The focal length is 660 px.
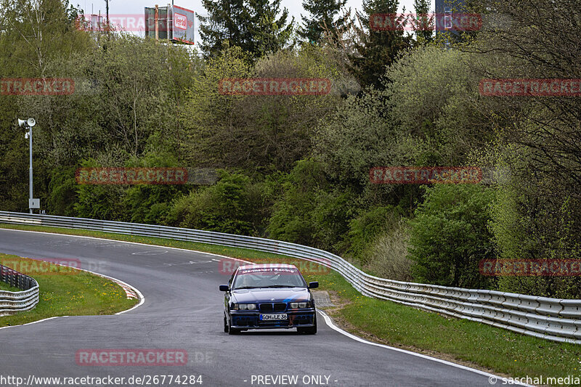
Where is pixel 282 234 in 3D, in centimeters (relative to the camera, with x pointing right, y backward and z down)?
(-56, -4416, 272)

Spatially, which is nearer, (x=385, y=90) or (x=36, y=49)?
(x=385, y=90)

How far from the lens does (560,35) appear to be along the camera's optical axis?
16297 mm

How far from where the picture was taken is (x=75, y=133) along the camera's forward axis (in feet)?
191

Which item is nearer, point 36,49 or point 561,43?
point 561,43

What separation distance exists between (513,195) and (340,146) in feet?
72.2

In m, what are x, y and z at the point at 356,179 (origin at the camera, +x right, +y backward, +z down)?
(4.22, -42.44, -0.89)

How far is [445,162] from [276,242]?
11.2 m

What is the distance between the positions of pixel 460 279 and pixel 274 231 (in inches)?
864

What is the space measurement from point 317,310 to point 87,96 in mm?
42875

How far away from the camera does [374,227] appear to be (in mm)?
37719

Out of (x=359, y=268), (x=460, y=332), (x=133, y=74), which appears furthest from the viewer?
(x=133, y=74)

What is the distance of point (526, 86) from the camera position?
18.0 m

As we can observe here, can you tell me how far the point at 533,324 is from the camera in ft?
42.9

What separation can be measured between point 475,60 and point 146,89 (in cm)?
3463

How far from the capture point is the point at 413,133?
1569 inches

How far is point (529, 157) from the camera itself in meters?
20.3

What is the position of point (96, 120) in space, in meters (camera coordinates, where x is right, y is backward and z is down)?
(-17.17, -58.62, -6.44)

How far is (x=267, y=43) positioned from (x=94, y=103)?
17628 mm

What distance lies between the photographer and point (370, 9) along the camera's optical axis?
4519 cm

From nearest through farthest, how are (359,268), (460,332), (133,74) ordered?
1. (460,332)
2. (359,268)
3. (133,74)

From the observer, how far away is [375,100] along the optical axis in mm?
41656
